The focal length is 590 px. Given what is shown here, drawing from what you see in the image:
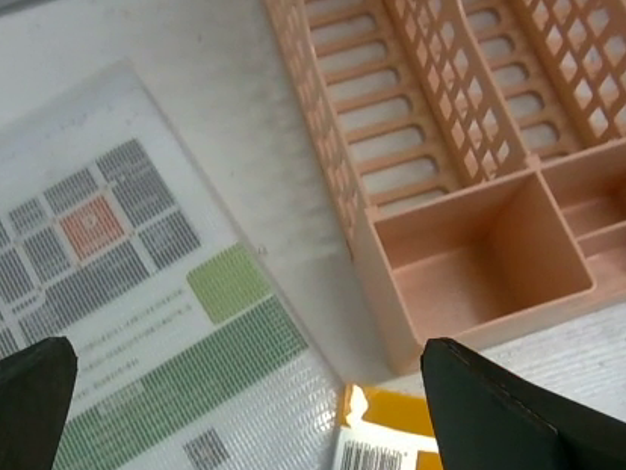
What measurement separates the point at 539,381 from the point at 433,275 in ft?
0.268

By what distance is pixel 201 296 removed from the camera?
34.5 cm

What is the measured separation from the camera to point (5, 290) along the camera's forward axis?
34.7 cm

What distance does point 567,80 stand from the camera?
0.384 m

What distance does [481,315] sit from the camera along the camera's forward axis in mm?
340

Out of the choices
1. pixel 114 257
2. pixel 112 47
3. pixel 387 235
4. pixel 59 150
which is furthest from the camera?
pixel 112 47

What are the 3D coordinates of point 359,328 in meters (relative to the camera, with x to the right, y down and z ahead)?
(0.026, 0.054, 0.340)

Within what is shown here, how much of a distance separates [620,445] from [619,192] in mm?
309

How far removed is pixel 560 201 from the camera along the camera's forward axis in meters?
0.343

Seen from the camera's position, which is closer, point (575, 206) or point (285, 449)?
point (285, 449)

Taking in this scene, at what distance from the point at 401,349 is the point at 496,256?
9.6cm

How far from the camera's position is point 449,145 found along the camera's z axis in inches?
14.77

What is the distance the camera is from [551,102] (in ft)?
1.293

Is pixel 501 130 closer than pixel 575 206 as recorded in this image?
Yes

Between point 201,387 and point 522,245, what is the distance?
7.45 inches

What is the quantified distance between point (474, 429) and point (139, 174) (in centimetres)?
30.6

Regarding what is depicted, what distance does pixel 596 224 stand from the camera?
0.351 m

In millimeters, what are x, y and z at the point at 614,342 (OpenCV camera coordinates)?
(168, 60, 336)

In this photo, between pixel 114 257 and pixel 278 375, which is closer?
pixel 278 375

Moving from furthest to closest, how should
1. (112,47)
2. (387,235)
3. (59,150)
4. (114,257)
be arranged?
1. (112,47)
2. (59,150)
3. (114,257)
4. (387,235)

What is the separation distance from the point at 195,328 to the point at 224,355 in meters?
0.024

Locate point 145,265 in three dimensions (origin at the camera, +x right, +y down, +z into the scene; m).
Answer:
(-0.101, 0.018, 0.352)

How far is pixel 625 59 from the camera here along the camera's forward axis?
12.79 inches
